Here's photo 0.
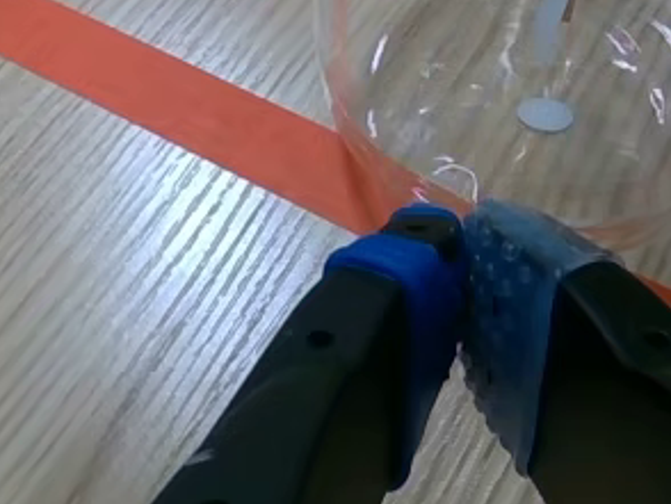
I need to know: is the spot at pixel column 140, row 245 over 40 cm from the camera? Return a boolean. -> False
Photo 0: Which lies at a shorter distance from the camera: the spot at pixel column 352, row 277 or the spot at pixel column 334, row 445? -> The spot at pixel column 334, row 445
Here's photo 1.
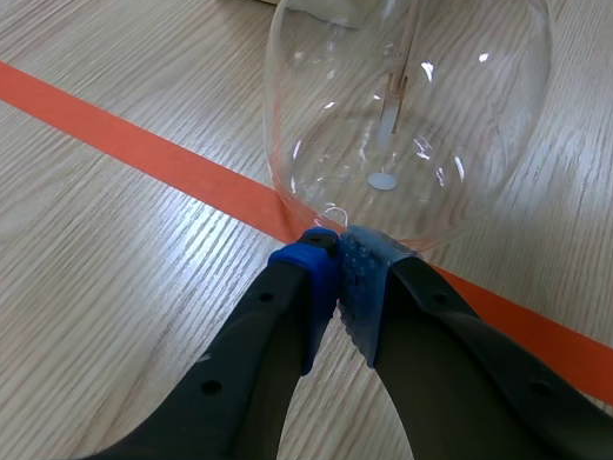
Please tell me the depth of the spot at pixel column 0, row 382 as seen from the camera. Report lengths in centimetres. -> Approximately 15.6 cm
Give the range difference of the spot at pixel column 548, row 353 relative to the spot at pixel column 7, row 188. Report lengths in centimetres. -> Approximately -3.6 cm
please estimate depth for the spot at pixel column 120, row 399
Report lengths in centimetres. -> Approximately 15.4 cm
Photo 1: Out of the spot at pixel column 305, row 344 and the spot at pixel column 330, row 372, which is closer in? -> The spot at pixel column 305, row 344
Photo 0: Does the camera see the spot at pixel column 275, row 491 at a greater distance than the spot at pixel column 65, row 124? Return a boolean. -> False
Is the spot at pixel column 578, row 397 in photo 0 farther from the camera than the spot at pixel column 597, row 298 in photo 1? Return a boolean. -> False
